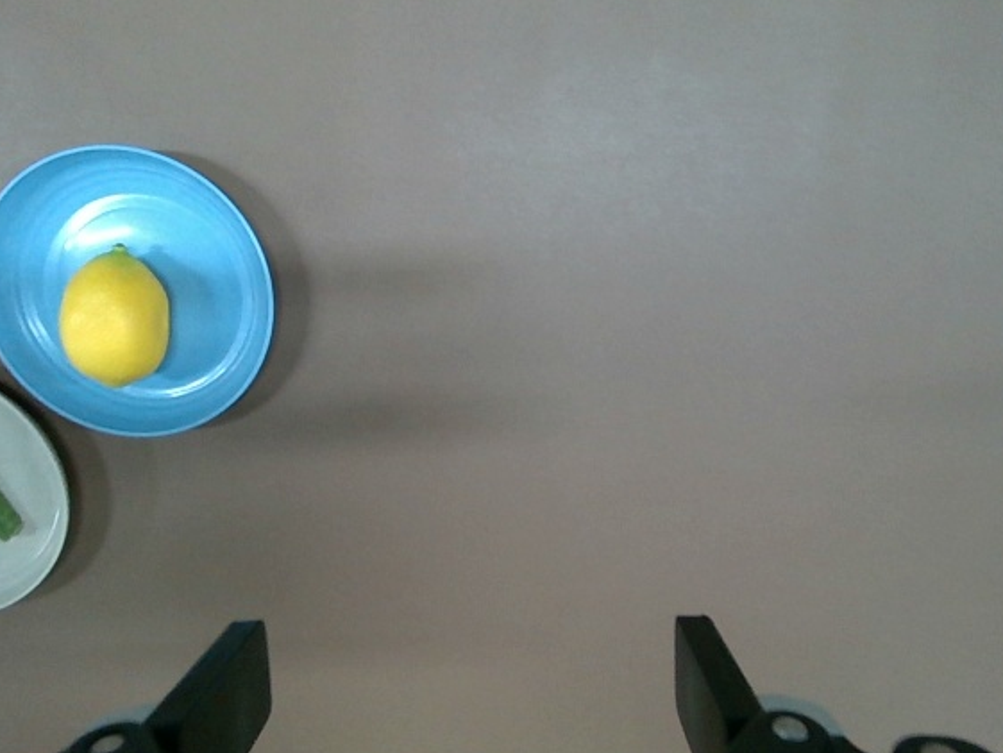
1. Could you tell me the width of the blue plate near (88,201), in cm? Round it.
Close to 20 centimeters.
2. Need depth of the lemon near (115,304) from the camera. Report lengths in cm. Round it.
43 centimeters or so.
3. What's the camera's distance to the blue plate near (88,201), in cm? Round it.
I'd say 47 centimeters.
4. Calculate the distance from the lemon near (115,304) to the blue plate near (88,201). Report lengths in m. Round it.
About 0.09 meters.
